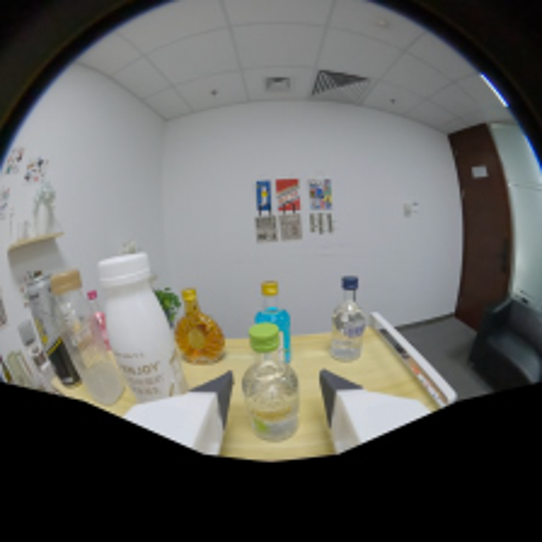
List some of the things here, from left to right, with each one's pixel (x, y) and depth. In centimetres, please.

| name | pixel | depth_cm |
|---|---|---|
| pink bottle | [100, 318] | 24.1 |
| white plastic bottle | [141, 337] | 11.2 |
| green potted plant | [170, 303] | 131.3 |
| amber glass bottle | [199, 337] | 23.1 |
| clear bottle with green cap | [269, 388] | 11.8 |
| blue liquid bottle | [272, 313] | 22.2 |
| clear bottle with blue cap | [347, 318] | 21.4 |

